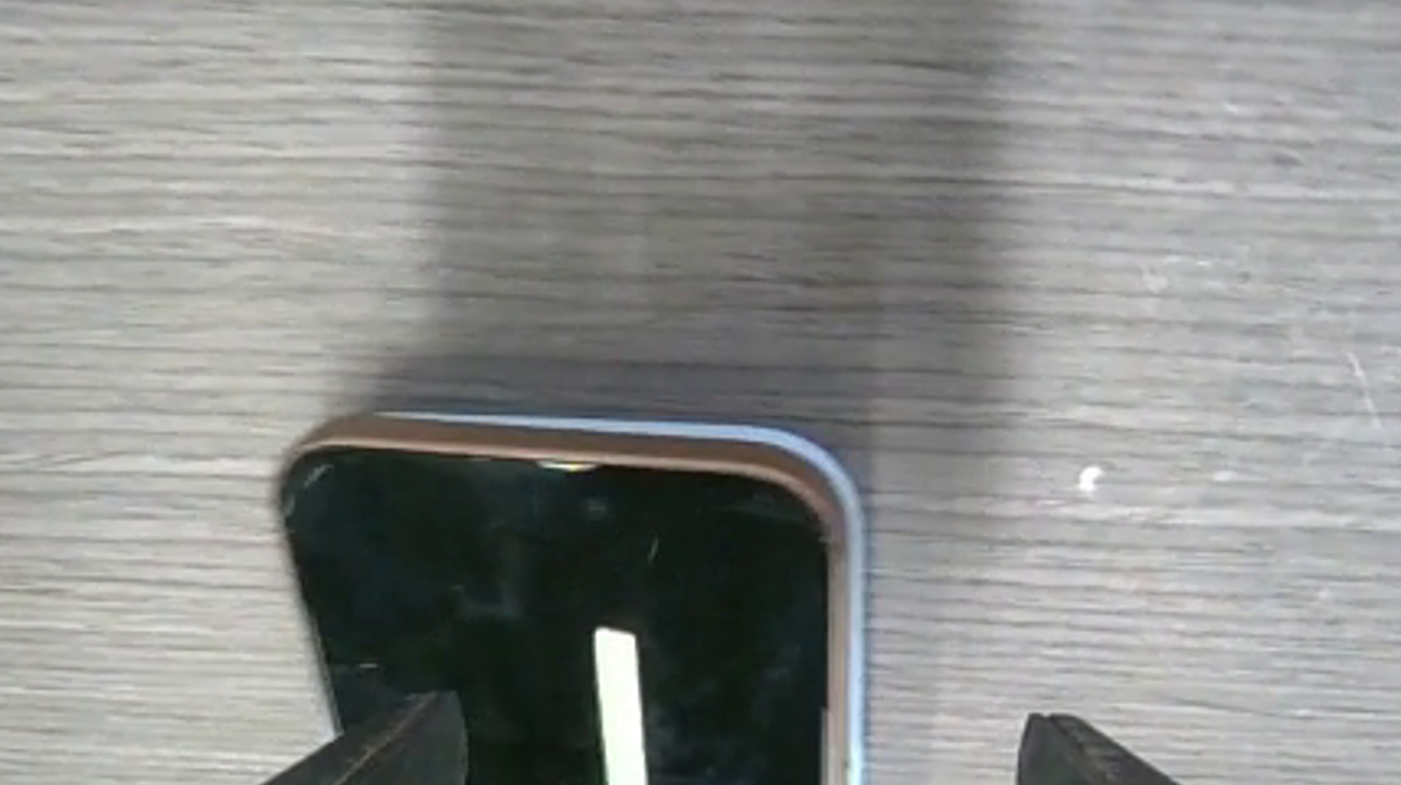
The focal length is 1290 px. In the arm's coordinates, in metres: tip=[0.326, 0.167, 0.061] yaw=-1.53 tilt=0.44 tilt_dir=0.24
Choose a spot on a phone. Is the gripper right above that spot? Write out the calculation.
Phone: pixel (633, 593)
Where the gripper would land: (755, 631)
Gap right in the image ≈ -0.017 m
Gap up in the image ≈ 0.005 m
Image right, in the arm's axes = (cos(yaw), sin(yaw)) = (cos(-1.53), sin(-1.53)) = (0.041, -0.999)
Image up, in the arm's axes = (-sin(yaw), cos(yaw)) = (0.999, 0.041)
Move = gap right × image right + gap up × image up = -0.017 × (0.041, -0.999) + 0.005 × (0.999, 0.041) = (0.004, 0.017) m
Target = tip + move = (0.326, 0.167) + (0.004, 0.017) = (0.330, 0.184) m
Distance to move = √(0.004² + 0.017²) = 0.017 m
Lined up (within 0.02 m)? 0.017 < 0.02, so yes
